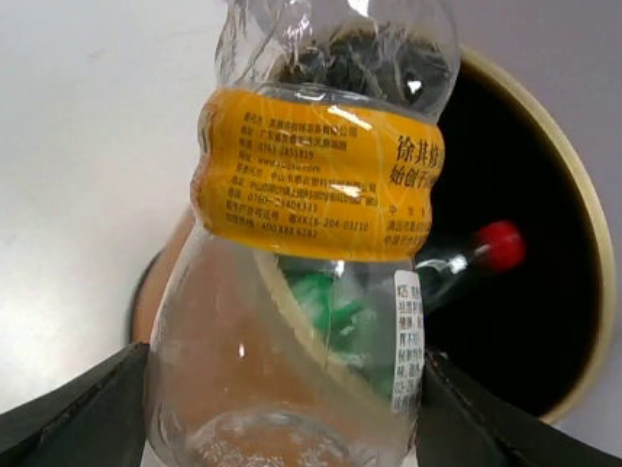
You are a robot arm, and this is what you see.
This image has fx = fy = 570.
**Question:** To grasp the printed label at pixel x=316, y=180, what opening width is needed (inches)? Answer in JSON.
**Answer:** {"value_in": 1.2}

